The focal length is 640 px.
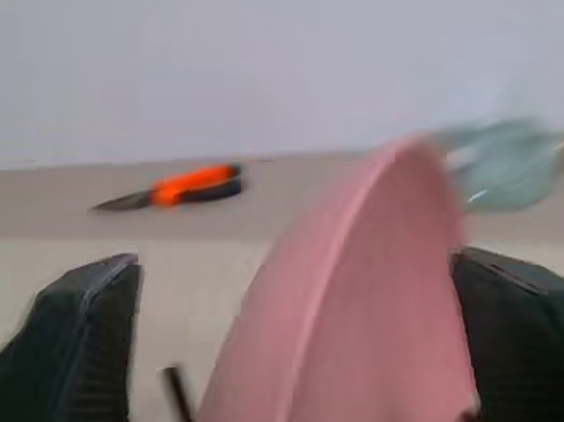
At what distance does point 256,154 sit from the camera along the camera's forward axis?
0.68 meters

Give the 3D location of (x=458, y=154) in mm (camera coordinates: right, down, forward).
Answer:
(136, -43, 507)

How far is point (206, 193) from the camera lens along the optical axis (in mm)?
603

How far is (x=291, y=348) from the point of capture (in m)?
0.09

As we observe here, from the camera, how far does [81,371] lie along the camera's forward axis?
0.07 metres

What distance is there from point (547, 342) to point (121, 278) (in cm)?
5.4

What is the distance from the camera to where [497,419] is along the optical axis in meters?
0.09

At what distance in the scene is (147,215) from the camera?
0.60 m

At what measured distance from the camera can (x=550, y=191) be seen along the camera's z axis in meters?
0.47

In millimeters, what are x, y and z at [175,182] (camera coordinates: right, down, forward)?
(-107, -29, 631)

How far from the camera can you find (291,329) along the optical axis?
0.291 ft

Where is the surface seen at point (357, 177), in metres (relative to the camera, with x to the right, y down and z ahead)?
(0.014, -0.006, 0.117)

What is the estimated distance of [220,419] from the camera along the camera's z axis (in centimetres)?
8.7
